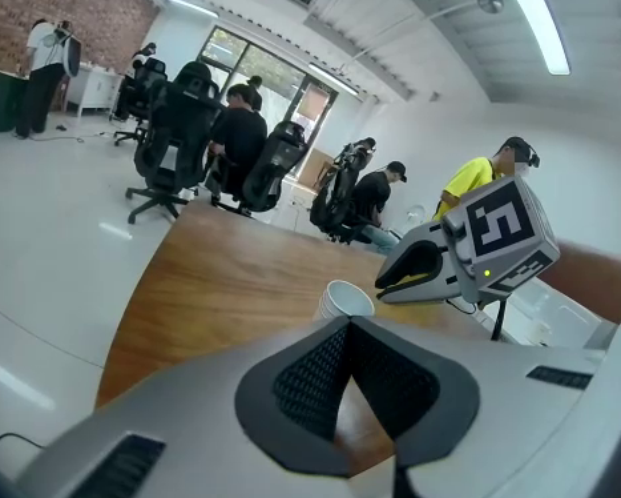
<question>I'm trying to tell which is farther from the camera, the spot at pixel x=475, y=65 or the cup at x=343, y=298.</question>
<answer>spot at pixel x=475, y=65</answer>
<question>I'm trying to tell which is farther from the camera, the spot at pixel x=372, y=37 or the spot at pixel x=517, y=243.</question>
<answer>spot at pixel x=372, y=37</answer>
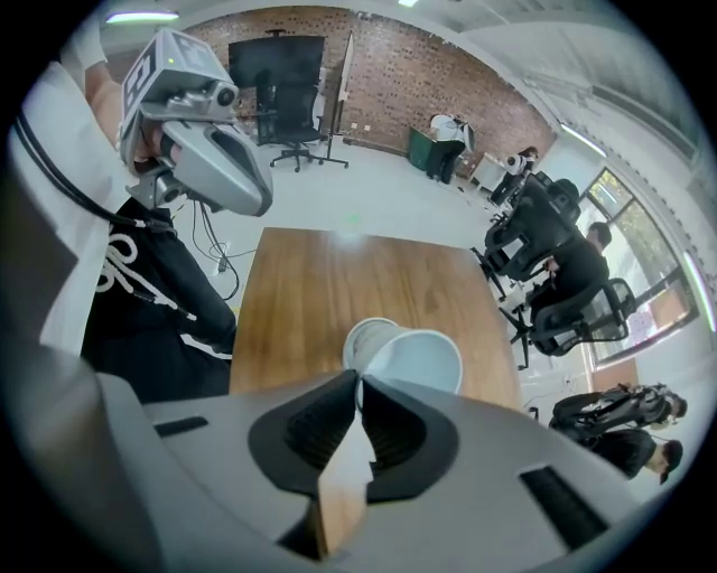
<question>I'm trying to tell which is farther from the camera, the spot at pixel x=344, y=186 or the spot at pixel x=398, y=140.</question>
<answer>spot at pixel x=398, y=140</answer>
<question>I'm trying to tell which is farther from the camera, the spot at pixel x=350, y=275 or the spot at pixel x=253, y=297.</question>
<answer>spot at pixel x=350, y=275</answer>
